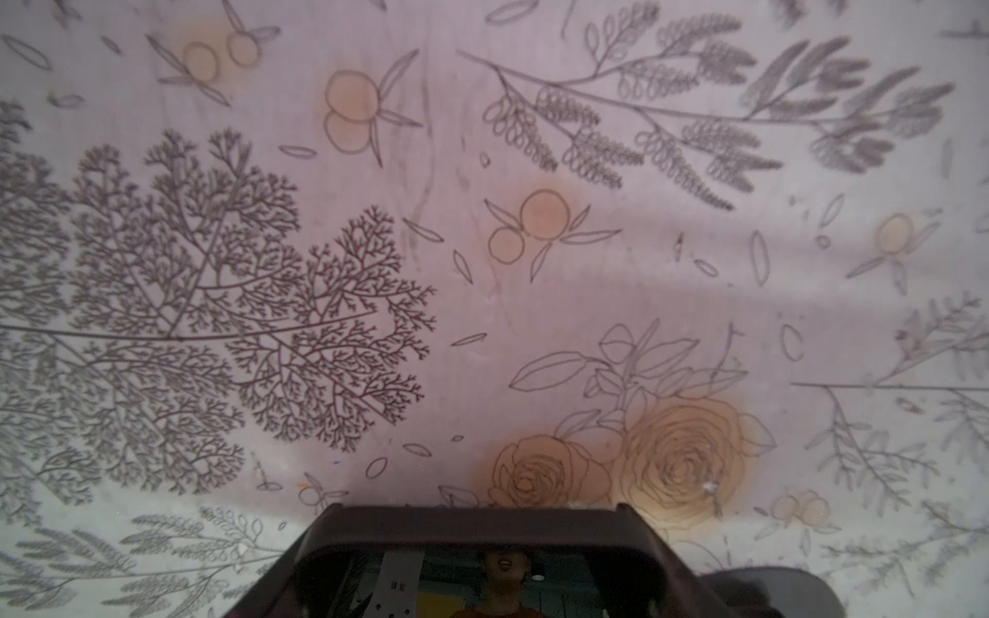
[request] how to center the jaws on the phone seen at (592, 582)? left or right, up or down, how much
[reply] 29 mm to the right and 9 mm down in the tool frame.
[request] What is the distance between the camera and the phone seen at (592, 582)?
[reply] It's 90 mm away.
